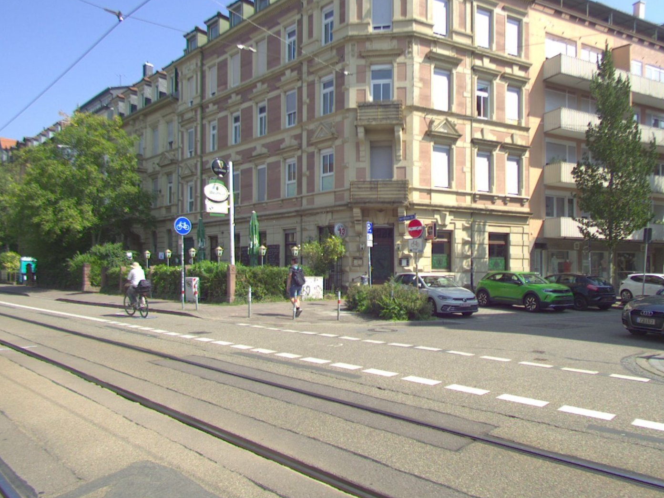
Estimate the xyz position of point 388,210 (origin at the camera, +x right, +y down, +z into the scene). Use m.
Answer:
(2.62, -1.71, 21.83)

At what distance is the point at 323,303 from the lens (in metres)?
19.7

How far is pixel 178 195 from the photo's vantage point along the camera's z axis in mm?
34438

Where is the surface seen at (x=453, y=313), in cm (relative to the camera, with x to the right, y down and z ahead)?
(398, 205, 1532)

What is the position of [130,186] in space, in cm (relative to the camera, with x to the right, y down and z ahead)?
(-1300, -393, 3170)

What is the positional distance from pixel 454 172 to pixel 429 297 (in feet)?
33.3

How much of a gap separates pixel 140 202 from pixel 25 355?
2476 cm

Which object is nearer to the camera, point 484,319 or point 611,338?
point 611,338

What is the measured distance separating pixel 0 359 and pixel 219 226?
22485 millimetres

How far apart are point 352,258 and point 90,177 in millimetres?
17871

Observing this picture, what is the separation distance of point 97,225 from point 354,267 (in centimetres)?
1875

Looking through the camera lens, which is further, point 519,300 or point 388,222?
point 388,222

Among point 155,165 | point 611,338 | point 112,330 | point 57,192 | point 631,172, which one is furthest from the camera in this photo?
point 155,165

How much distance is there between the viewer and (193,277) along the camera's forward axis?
1990cm

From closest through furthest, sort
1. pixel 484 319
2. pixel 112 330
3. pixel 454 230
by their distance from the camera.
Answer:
pixel 112 330
pixel 484 319
pixel 454 230

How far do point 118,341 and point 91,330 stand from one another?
2.68 metres

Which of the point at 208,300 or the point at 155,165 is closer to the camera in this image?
the point at 208,300

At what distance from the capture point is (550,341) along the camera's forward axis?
392 inches

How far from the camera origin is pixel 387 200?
20.9 metres

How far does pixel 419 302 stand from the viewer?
14071 mm

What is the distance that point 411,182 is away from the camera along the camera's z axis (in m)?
21.8

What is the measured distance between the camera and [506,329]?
12.4 m

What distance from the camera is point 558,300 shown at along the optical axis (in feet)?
55.8
